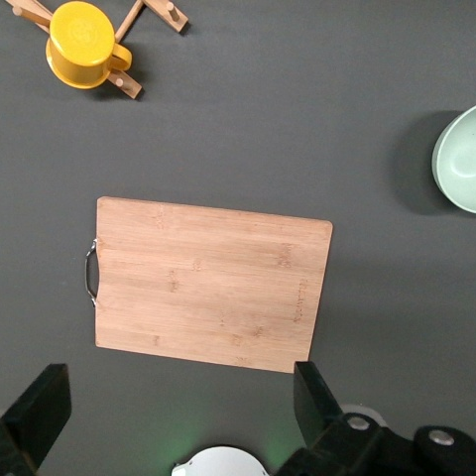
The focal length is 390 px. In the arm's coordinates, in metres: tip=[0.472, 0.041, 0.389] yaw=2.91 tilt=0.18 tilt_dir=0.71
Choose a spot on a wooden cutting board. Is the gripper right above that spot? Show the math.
Wooden cutting board: pixel (205, 285)
Where the gripper would land: (228, 223)
Error right in the image ~ -0.034 m
Error up in the image ~ -0.092 m
Image right, in the arm's axes = (cos(yaw), sin(yaw)) = (cos(2.91), sin(2.91)) = (-0.973, 0.230)
Image up, in the arm's axes = (-sin(yaw), cos(yaw)) = (-0.230, -0.973)
Move = error right * image right + error up * image up = -0.034 * (-0.973, 0.230) + (-0.092) * (-0.230, -0.973) = (0.054, 0.082) m
Target = tip + move = (0.472, 0.041) + (0.054, 0.082) = (0.526, 0.123) m
Length of the move = sqrt(0.054**2 + 0.082**2) = 0.098 m
Lined up (within 0.02 m)? 0.098 >= 0.02, so no
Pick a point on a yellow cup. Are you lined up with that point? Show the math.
Yellow cup: pixel (83, 52)
Where the gripper would land: (228, 223)
Error right in the image ~ -0.150 m
Error up in the image ~ 0.204 m
Image right, in the arm's axes = (cos(yaw), sin(yaw)) = (cos(2.91), sin(2.91)) = (-0.973, 0.230)
Image up, in the arm's axes = (-sin(yaw), cos(yaw)) = (-0.230, -0.973)
Move = error right * image right + error up * image up = -0.150 * (-0.973, 0.230) + 0.204 * (-0.230, -0.973) = (0.099, -0.233) m
Target = tip + move = (0.472, 0.041) + (0.099, -0.233) = (0.571, -0.192) m
Length of the move = sqrt(0.099**2 + (-0.233)**2) = 0.253 m
Lined up (within 0.02 m)? 0.253 >= 0.02, so no
